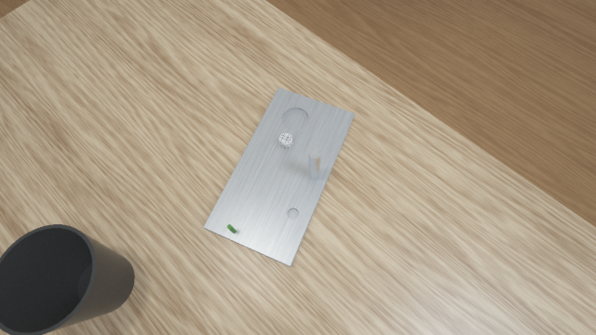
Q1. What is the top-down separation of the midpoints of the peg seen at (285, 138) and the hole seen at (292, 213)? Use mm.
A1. 84 millimetres.

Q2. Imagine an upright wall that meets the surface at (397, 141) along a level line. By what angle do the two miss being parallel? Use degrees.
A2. 90 degrees.

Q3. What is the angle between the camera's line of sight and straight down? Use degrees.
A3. 22 degrees.

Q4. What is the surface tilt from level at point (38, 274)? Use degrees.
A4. 81 degrees.

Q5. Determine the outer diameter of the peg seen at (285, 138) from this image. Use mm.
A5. 15 millimetres.

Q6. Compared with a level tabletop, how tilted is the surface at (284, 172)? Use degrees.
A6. 0 degrees.

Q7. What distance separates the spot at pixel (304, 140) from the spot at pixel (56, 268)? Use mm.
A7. 275 millimetres.

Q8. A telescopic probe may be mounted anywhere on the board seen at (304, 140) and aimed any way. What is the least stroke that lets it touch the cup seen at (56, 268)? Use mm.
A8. 80 millimetres.

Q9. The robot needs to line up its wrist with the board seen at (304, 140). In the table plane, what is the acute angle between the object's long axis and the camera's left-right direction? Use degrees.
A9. 67 degrees.

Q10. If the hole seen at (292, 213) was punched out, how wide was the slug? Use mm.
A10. 12 millimetres.

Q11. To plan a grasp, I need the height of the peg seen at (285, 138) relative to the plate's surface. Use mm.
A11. 11 millimetres.

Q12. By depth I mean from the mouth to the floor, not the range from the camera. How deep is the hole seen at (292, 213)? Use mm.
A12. 5 millimetres.

